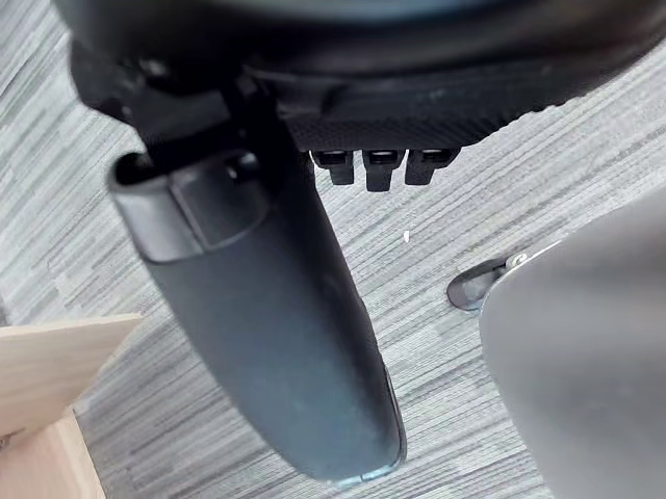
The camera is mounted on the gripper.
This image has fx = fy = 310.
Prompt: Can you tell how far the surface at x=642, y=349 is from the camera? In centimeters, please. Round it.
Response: 11cm.

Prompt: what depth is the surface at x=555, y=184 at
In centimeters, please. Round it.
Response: 55cm.

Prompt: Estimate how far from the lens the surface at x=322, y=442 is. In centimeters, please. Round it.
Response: 7cm.

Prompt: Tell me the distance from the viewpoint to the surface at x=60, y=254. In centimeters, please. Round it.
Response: 90cm.

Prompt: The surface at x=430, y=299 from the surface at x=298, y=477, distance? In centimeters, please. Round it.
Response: 46cm.

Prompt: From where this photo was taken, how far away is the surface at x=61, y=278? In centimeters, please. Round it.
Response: 89cm.

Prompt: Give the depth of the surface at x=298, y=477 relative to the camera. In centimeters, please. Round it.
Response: 65cm.

